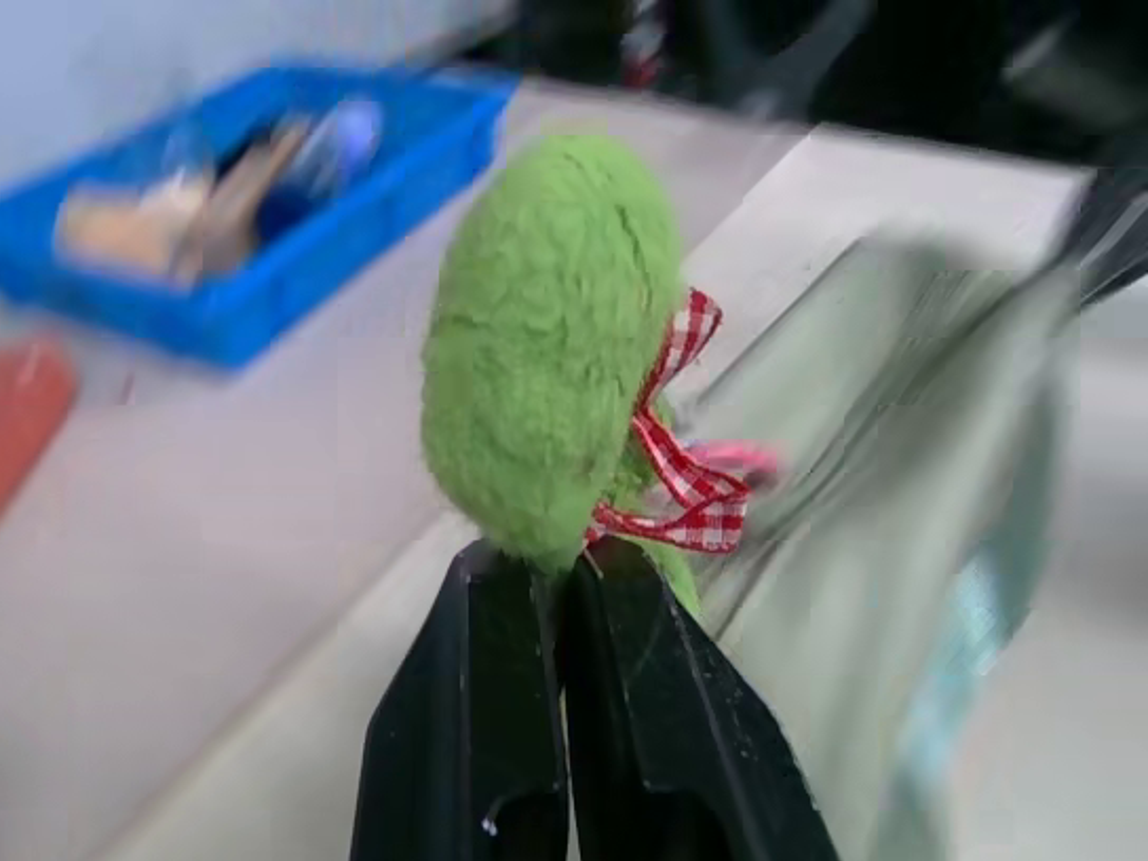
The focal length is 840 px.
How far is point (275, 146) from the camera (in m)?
0.625
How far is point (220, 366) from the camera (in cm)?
48.0
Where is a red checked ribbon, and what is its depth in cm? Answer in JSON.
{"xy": [699, 494], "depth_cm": 11.5}
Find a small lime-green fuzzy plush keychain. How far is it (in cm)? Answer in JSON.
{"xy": [564, 326], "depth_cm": 7.4}
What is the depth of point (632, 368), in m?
0.079
